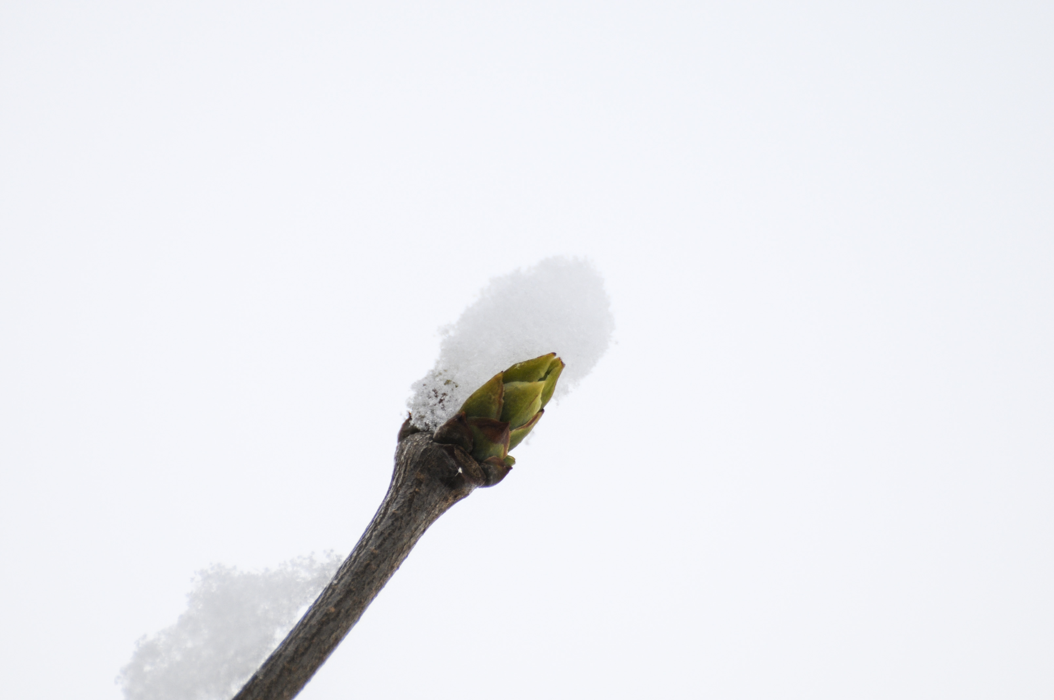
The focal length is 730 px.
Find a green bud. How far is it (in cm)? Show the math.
Pixel: (504, 409)
Opposite edges: (462, 445), (560, 359)
Apparent size = √((560 − 462)² + (445 − 359)²) = 130 px
Physical size ≈ 1.1 cm
Depth = focal length × physical size ÷ apparent size = 730 × 1.1 ÷ 130 = 6.2 cm
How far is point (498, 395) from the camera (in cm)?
6.0
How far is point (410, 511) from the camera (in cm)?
6.0
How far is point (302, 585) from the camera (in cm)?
6.7
